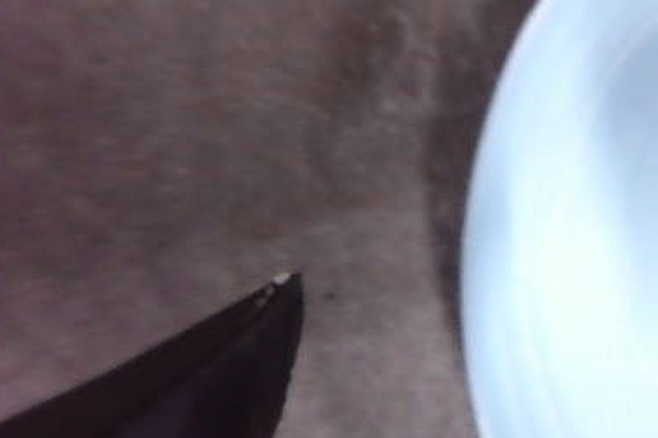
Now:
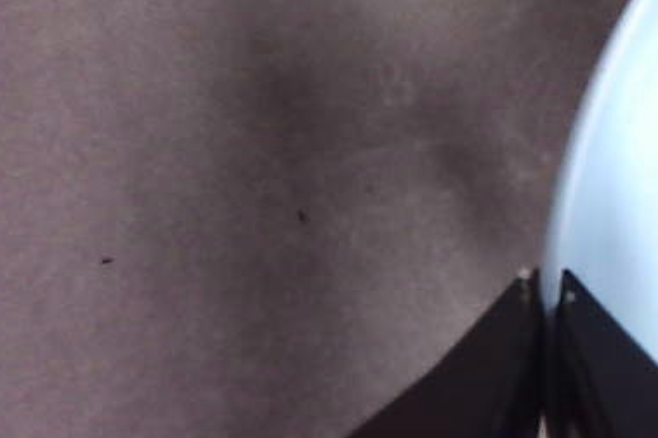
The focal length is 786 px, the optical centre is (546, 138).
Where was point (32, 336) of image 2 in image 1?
out of view
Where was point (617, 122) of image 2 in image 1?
moved
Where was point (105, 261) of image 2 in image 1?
out of view
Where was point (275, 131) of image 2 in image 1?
[128, 155]
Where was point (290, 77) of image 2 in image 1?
[169, 30]
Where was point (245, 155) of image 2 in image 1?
[57, 209]
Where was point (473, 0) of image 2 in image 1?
out of view
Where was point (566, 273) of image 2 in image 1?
on the gripper
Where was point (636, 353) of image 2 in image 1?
on the gripper
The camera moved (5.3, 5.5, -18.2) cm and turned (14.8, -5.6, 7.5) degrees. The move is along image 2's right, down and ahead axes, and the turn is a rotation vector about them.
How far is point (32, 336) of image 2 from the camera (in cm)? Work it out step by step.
Same point in image 1: out of view, so can't triangulate
Depth ≈ 29.3 cm
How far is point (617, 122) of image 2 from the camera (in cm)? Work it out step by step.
Same point in image 1: it moved, so can't triangulate
Depth ≈ 15.0 cm
